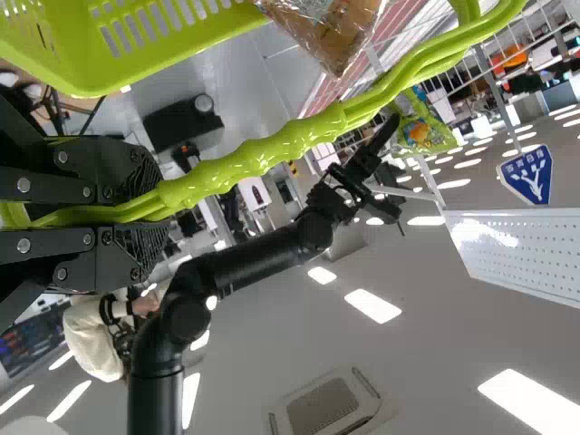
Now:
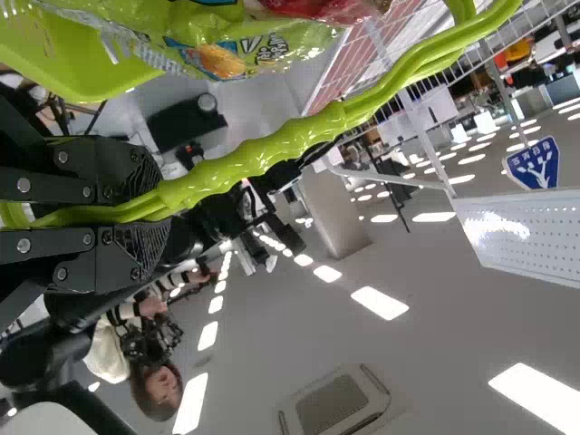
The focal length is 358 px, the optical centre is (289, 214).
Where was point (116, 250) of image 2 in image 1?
on the gripper
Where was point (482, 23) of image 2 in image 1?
moved
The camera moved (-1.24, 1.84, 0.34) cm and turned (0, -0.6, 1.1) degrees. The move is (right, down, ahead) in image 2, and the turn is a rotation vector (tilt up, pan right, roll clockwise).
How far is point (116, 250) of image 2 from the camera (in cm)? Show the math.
In image 1: it moves with the camera, so can't triangulate
Depth by eye ≈ 16.1 cm
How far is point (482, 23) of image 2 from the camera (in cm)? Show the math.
In image 1: it moved, so can't triangulate
Depth by eye ≈ 15.5 cm
